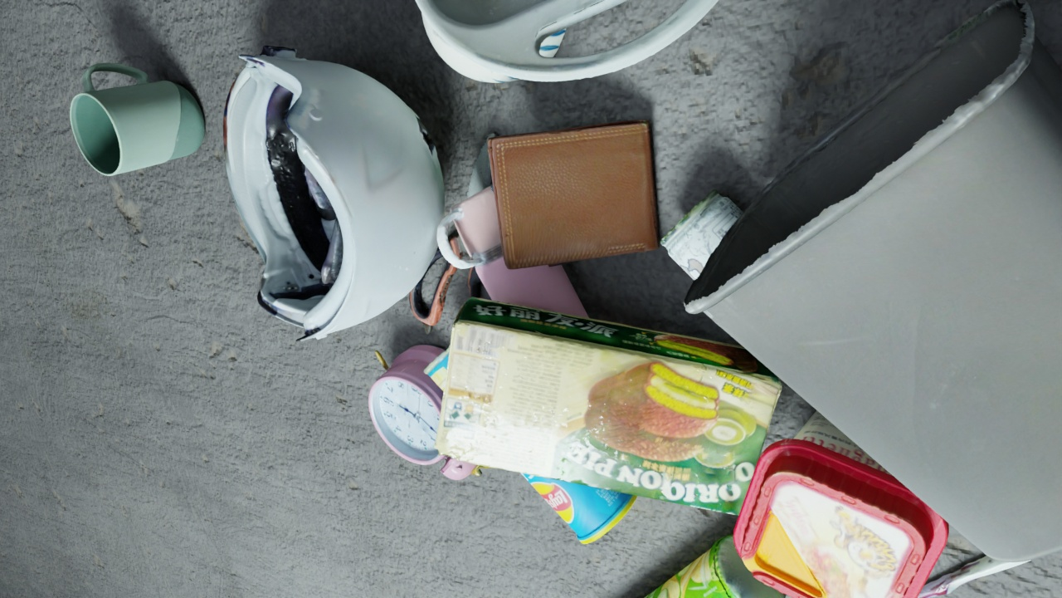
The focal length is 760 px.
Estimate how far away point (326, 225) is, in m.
0.578
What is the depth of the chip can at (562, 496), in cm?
68.4
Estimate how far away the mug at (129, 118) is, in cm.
80.4
